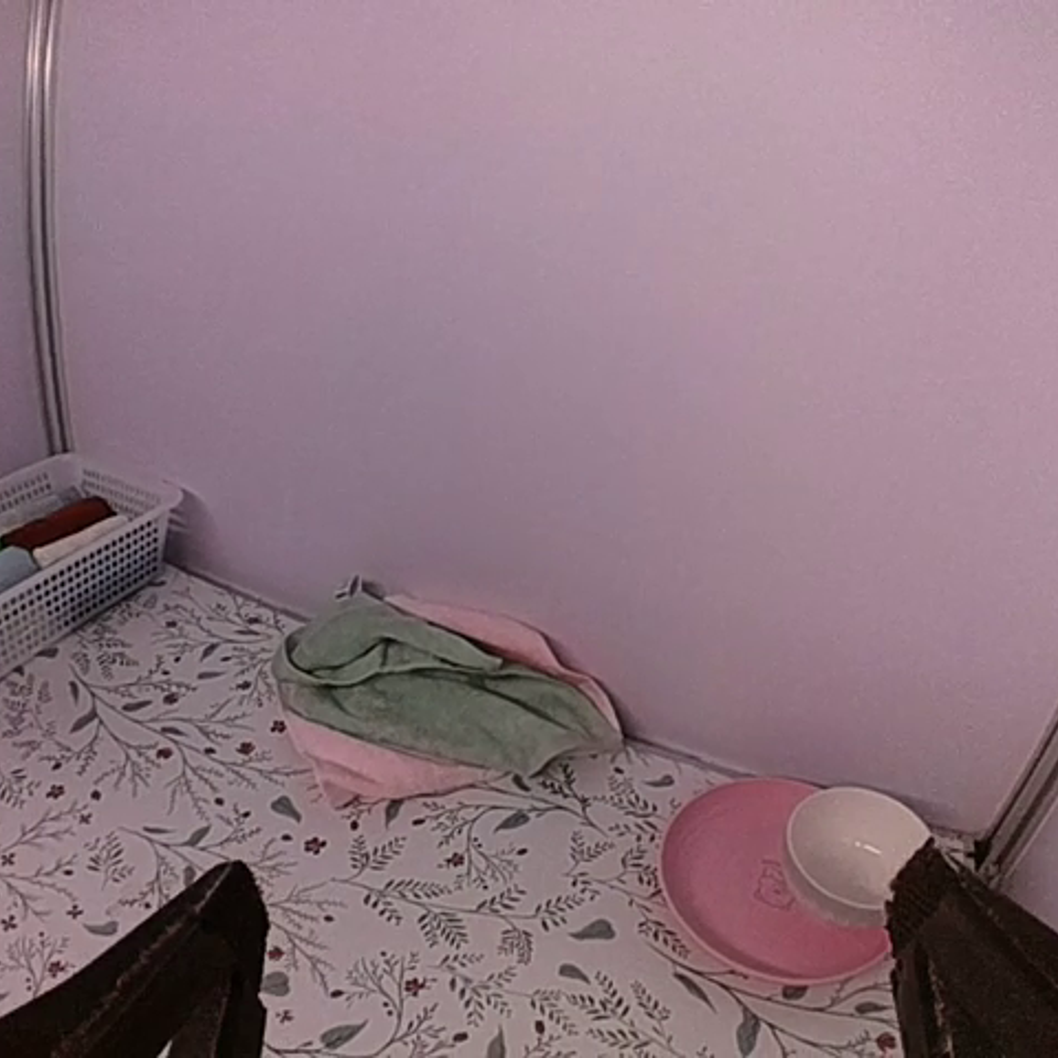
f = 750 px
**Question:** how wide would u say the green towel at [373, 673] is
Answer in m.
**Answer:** 0.104 meters

